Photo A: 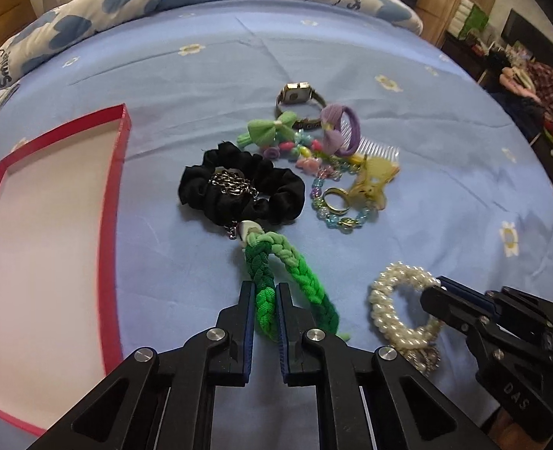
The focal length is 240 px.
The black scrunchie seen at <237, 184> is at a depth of 156 mm.
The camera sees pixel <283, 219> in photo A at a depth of 158 mm.
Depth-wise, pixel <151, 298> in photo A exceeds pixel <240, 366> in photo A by 56 mm.
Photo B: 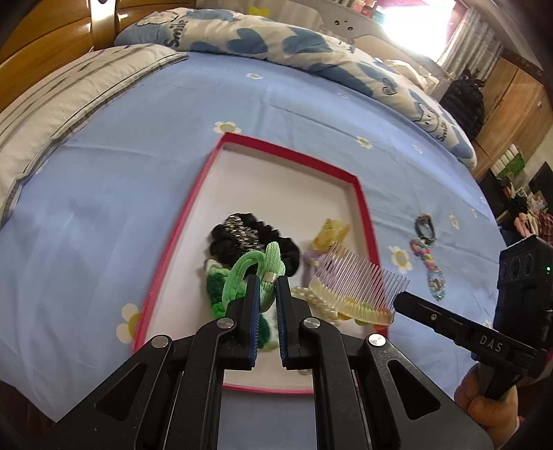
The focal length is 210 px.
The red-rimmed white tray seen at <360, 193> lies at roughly 286 mm from the camera.
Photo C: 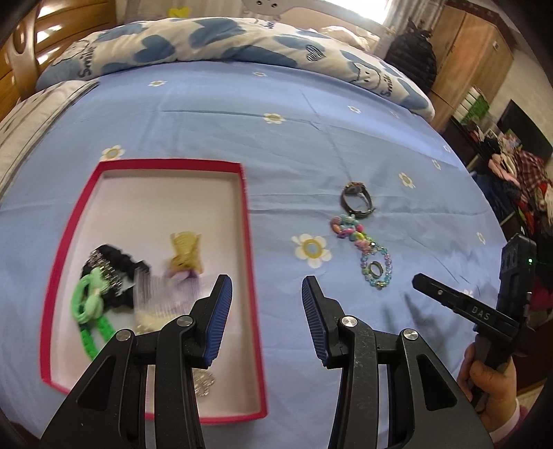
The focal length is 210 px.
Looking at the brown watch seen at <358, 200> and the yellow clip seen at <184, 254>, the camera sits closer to the yellow clip.
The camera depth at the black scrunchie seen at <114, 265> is 165 mm.
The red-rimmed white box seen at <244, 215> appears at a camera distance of 234 mm.
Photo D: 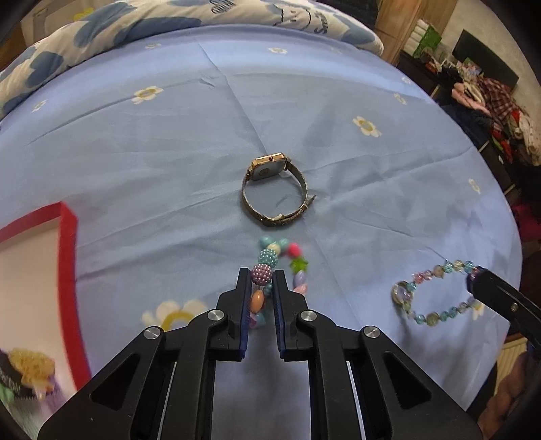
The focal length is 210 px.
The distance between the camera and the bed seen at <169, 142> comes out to 185 mm.
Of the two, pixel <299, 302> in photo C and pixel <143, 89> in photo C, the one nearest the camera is pixel <299, 302> in photo C.
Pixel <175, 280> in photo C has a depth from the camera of 178 mm.
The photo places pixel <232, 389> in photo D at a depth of 99 mm.
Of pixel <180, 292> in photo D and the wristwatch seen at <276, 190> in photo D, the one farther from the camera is the wristwatch seen at <276, 190> in photo D.
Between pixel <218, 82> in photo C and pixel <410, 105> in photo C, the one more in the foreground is pixel <218, 82> in photo C.
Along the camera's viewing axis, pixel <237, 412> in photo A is 98 mm out.
